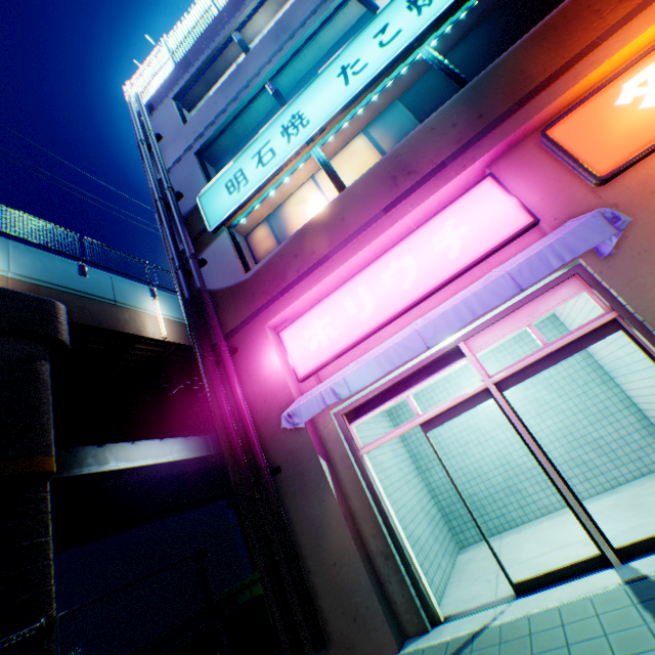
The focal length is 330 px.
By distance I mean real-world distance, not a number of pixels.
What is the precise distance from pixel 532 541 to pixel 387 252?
555 cm

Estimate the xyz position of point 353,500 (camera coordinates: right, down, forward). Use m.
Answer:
(0.42, 2.82, 5.32)

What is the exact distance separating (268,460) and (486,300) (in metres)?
4.48

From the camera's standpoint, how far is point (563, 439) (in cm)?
664

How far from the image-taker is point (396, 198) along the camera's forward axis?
580cm

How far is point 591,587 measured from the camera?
3.67m

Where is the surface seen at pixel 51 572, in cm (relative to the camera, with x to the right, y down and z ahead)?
(-489, 434, 580)

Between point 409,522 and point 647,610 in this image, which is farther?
point 409,522

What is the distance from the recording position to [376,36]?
6734mm

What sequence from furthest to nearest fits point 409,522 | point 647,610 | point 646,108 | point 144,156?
point 144,156 > point 409,522 > point 646,108 > point 647,610

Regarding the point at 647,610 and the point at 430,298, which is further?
the point at 430,298

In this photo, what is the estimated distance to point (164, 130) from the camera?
1028 centimetres

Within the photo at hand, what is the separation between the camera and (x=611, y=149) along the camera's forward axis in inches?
177

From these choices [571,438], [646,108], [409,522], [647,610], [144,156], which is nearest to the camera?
[647,610]

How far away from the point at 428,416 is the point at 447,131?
15.7 ft

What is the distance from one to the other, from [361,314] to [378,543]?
3.61 metres

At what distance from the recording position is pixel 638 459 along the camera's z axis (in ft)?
19.9

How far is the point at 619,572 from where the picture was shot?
3.68 m

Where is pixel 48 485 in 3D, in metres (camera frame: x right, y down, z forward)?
(-5.52, 3.13, 6.48)

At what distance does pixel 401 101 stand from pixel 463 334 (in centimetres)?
530

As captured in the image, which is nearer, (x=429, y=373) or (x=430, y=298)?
(x=429, y=373)

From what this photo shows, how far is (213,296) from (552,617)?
751 cm

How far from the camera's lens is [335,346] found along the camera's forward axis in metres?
5.85
